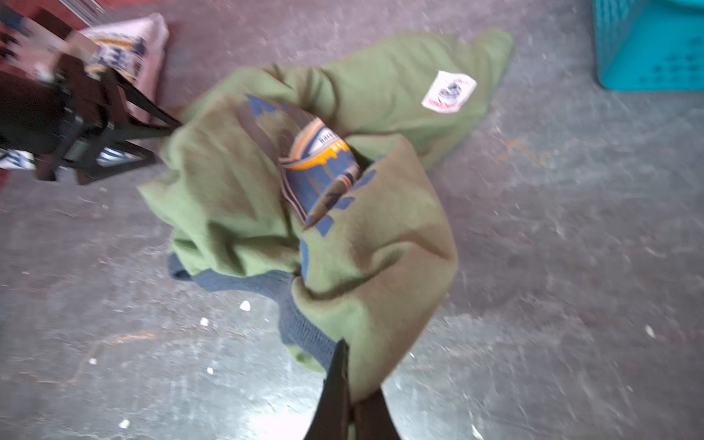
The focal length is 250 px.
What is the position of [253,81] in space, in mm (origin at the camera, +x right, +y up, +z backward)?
(-89, 118, -236)

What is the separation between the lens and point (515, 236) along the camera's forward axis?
0.211 meters

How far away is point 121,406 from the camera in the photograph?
24.9 cm

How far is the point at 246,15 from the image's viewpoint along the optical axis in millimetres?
392

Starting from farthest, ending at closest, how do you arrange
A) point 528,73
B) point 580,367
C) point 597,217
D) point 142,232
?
point 142,232
point 528,73
point 597,217
point 580,367

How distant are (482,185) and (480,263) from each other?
6.7 cm

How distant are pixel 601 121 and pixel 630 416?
215 mm

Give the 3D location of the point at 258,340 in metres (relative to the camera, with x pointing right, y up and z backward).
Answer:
(-0.085, -0.113, -0.236)

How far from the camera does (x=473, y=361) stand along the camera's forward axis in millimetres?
192

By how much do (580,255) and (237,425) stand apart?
0.318 metres

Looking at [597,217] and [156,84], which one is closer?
[597,217]

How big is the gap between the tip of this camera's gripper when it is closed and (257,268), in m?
0.115

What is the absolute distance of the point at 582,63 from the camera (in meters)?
0.240

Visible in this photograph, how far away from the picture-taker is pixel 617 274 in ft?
0.614

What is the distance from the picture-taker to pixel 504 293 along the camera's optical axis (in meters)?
0.201

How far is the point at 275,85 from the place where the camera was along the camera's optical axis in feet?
0.777

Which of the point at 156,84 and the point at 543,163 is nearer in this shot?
the point at 543,163

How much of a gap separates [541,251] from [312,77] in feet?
0.855

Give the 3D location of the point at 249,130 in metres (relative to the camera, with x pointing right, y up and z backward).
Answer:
(-0.082, 0.065, -0.207)

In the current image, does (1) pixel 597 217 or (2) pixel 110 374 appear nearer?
(1) pixel 597 217

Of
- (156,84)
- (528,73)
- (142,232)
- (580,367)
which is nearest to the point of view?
(580,367)

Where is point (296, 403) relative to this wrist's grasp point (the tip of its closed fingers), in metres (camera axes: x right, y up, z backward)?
(-0.043, -0.102, -0.118)

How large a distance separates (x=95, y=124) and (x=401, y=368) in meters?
0.329

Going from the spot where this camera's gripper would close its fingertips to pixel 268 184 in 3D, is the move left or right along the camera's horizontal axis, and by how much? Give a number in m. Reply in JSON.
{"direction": "left", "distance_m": 0.062}

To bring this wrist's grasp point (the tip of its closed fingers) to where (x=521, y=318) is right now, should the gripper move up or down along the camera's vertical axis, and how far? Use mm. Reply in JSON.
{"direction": "down", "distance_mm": 26}

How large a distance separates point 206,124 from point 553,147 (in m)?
0.301

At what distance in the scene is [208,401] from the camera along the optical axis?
230mm
